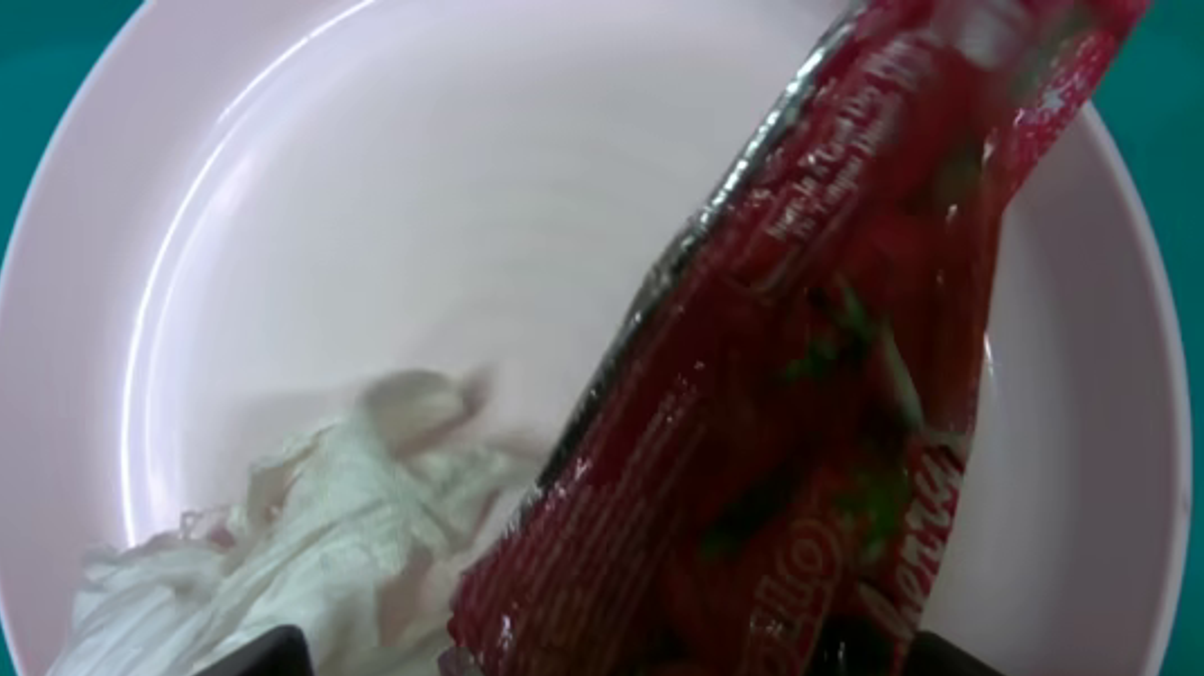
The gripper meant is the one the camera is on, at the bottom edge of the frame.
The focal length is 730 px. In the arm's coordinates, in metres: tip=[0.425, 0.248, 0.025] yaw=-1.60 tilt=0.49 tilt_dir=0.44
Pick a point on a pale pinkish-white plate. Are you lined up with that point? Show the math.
Pale pinkish-white plate: pixel (365, 189)
Spot straight below the gripper: (598, 668)
Offset right in the picture ~ -0.052 m
Offset up in the picture ~ 0.074 m
Picture right, in the arm's axes = (cos(yaw), sin(yaw)) = (cos(-1.60), sin(-1.60)) = (-0.029, -1.000)
Picture up, in the arm's axes = (-sin(yaw), cos(yaw)) = (1.000, -0.029)
Move = offset right * picture right + offset up * picture up = -0.052 * (-0.029, -1.000) + 0.074 * (1.000, -0.029) = (0.076, 0.050) m
Target = tip + move = (0.425, 0.248) + (0.076, 0.050) = (0.501, 0.298) m
Distance to move = sqrt(0.076**2 + 0.050**2) = 0.091 m
Lined up (within 0.02 m)? 0.091 >= 0.02, so no
